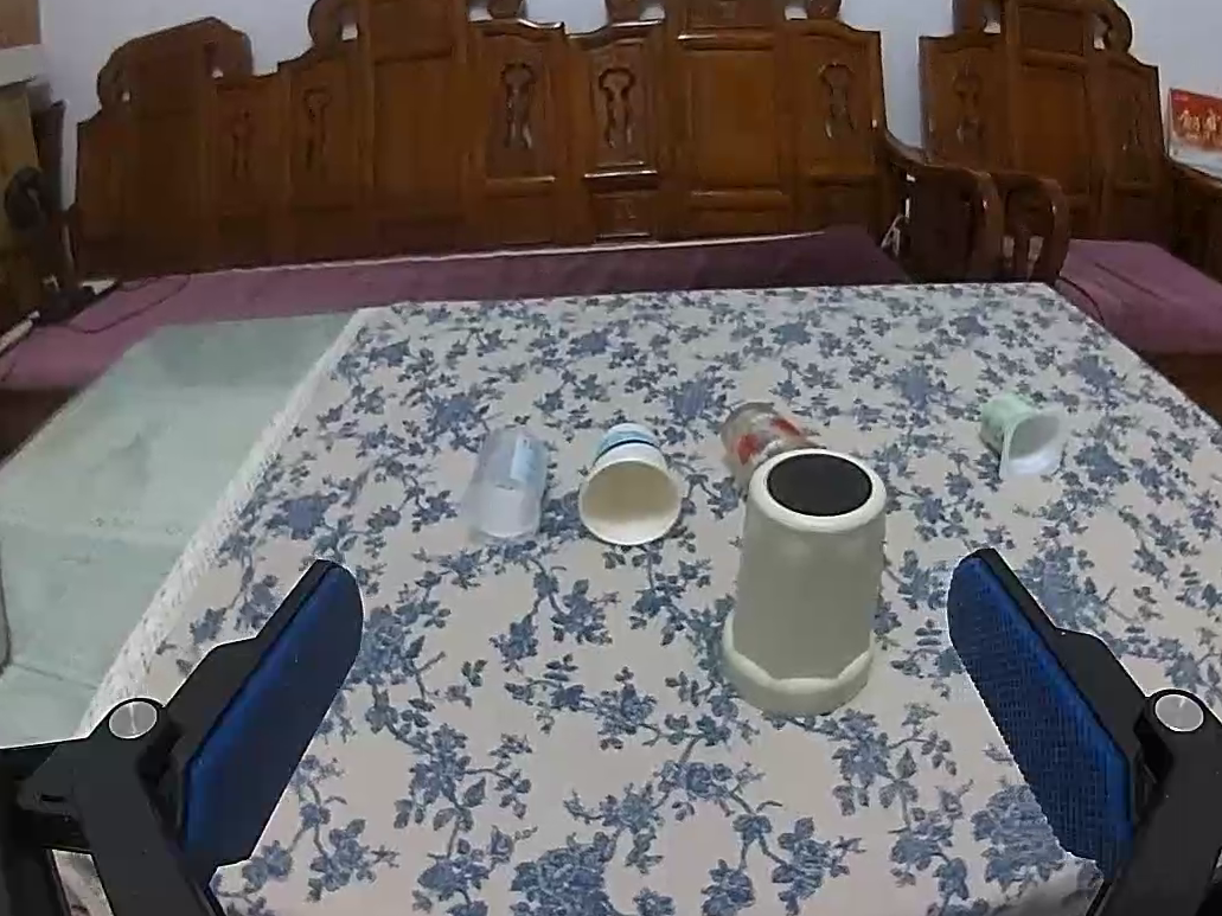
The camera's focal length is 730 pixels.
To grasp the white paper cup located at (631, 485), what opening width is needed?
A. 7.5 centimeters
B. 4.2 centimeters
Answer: A
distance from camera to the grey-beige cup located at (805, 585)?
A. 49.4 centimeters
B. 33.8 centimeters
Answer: B
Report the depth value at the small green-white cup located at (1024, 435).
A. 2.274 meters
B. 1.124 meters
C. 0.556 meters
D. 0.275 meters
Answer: C
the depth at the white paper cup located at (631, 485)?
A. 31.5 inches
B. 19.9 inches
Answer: B
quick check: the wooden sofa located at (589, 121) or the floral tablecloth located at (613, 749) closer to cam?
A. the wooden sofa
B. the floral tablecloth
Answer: B
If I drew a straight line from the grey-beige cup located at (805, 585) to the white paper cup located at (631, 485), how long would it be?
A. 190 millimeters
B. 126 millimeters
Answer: A
